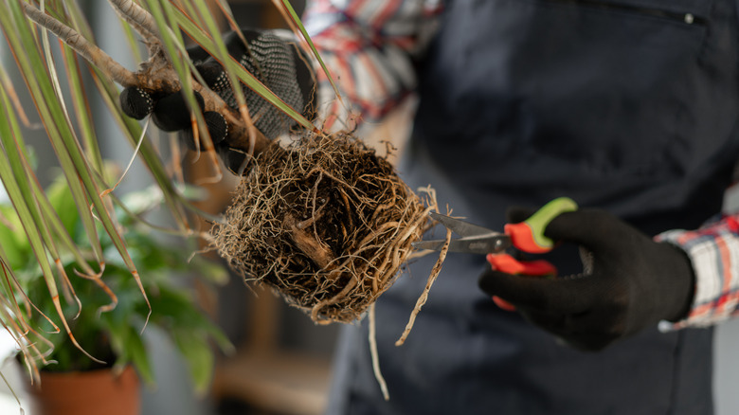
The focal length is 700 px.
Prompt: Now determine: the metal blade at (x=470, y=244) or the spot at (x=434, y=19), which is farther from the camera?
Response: spot at (x=434, y=19)

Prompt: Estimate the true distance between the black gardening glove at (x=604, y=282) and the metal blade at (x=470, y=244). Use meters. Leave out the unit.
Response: 0.113

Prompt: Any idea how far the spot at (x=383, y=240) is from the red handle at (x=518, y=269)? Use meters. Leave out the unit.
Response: 0.173

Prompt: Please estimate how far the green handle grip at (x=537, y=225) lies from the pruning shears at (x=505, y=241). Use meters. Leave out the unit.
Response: 0.029

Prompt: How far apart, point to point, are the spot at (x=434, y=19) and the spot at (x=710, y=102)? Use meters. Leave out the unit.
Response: 0.262

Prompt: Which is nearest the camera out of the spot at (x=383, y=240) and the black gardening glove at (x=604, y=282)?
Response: spot at (x=383, y=240)

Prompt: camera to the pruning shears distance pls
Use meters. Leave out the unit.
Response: 0.499

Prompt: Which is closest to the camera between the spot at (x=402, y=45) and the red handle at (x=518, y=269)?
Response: red handle at (x=518, y=269)

